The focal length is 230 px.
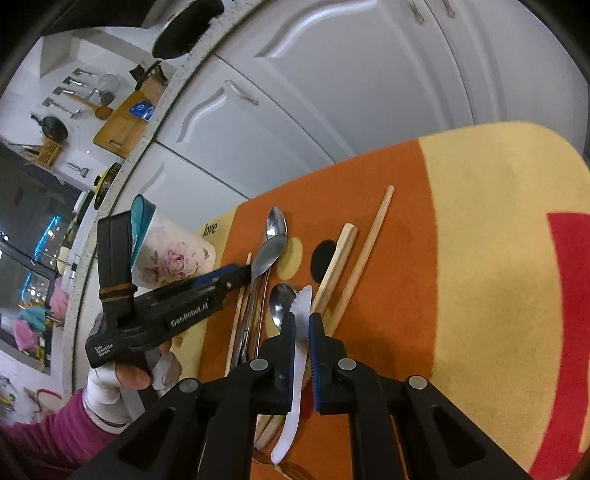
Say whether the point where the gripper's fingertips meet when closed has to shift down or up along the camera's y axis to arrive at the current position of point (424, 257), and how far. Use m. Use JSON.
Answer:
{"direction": "up", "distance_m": 0.039}

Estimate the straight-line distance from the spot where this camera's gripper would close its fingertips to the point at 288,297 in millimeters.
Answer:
42

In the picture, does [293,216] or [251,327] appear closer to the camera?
[251,327]

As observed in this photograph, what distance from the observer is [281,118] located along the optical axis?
0.528m

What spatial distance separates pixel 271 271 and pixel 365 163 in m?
0.137

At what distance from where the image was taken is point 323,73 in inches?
14.69

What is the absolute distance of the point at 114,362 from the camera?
115mm

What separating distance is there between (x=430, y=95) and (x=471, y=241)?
478 millimetres

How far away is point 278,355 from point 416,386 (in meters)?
0.055

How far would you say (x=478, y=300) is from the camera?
0.314 feet

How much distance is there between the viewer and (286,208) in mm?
245

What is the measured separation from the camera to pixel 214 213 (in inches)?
33.26

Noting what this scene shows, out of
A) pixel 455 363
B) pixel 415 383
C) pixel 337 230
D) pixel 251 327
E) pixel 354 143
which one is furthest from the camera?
pixel 354 143

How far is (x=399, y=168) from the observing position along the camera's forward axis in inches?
6.40

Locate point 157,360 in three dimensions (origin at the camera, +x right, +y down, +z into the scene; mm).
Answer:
(-111, 78, 144)

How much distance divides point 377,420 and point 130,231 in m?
0.177

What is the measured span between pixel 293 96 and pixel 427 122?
0.343 m

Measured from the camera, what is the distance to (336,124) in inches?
20.37

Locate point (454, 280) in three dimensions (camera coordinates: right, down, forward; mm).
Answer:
(92, 11, 110)

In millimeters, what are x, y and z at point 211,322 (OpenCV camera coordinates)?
(-108, 77, 266)

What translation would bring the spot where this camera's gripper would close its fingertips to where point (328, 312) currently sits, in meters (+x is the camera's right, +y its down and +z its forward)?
(0.021, 0.000, 0.031)

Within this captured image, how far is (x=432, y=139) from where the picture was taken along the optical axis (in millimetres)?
147

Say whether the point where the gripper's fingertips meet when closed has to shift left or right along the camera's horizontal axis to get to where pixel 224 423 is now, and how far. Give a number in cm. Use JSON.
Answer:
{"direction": "left", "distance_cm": 2.1}

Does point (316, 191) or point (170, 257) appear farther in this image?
point (170, 257)

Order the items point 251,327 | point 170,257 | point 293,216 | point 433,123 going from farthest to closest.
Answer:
point 433,123 > point 170,257 > point 293,216 > point 251,327

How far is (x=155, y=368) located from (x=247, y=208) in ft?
0.771

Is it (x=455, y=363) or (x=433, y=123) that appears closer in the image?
(x=455, y=363)
